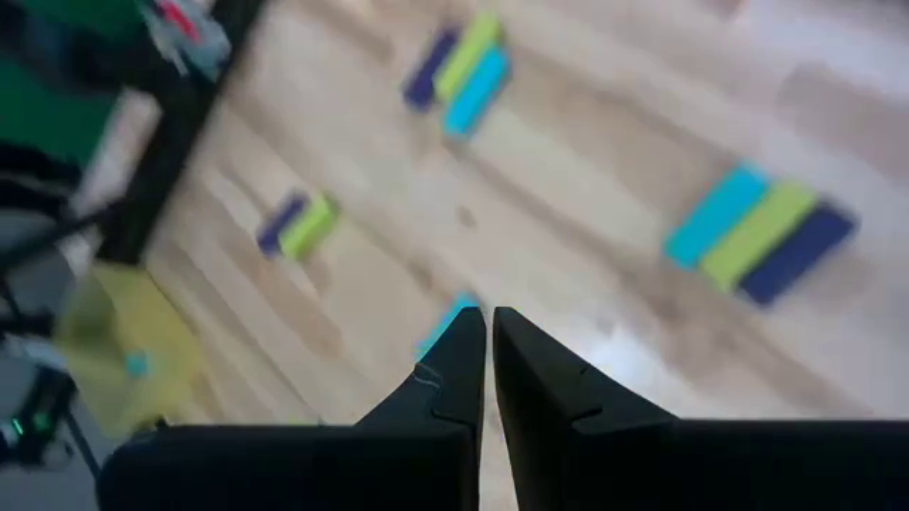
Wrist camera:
For an observer opposite the camera and looking at it, does the dark purple block seen at (421, 90) appear to the left of the yellow-green block seen at (781, 212)? -> no
If a spotlight crossed the photo starting at the right edge, would it light the yellow-green block seen at (781, 212) after or before lighting the centre? -> before
If you scatter-plot the objects' pixel coordinates on matplotlib's default y-up axes without inverting them, which of the yellow-green block seen at (781, 212) or the dark purple block seen at (421, 90) is plotted lower? -> the dark purple block
